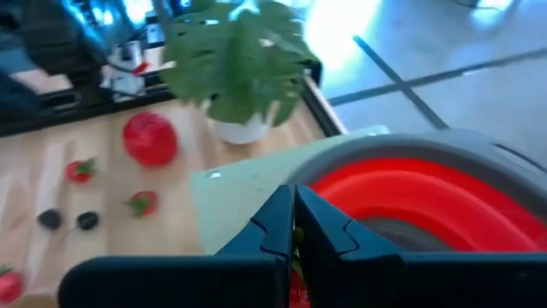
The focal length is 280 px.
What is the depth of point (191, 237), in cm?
36.9
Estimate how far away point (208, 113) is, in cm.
30.5
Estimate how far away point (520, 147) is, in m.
1.56
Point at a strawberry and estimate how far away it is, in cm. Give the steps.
Location: (80, 169)
Endpoints: (79, 161), (82, 182)
Apparent size = √((82 - 79)² + (182 - 161)²) = 21 px
True size ≈ 3.2 cm
Depth = focal length × true size / apparent size = 280 × 3.2 / 21 = 42.7 cm
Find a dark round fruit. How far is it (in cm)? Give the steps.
Location: (49, 218)
Endpoints: (45, 211), (56, 228)
Apparent size = √((56 - 45)² + (228 - 211)²) = 20 px
True size ≈ 2.7 cm
Depth = focal length × true size / apparent size = 280 × 2.7 / 20 = 37.8 cm
